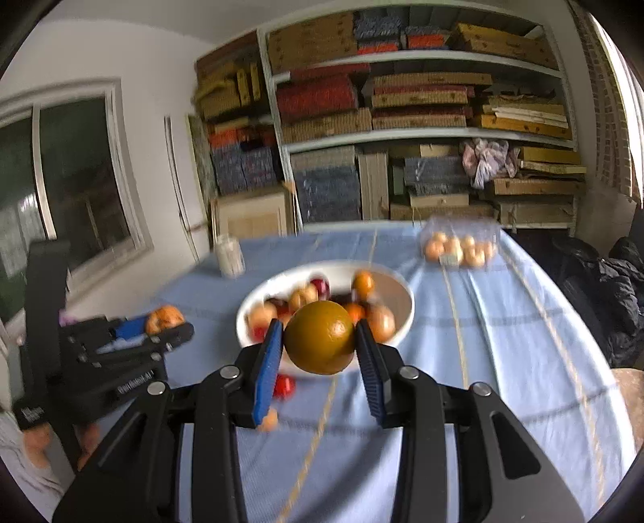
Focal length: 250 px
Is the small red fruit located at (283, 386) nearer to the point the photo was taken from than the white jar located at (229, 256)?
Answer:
Yes
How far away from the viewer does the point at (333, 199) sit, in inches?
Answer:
57.3 inches
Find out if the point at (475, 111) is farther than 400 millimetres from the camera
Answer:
Yes
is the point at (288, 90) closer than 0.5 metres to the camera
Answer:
No
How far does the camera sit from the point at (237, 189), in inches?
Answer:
65.3 inches
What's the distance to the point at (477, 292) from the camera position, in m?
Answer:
0.349 metres
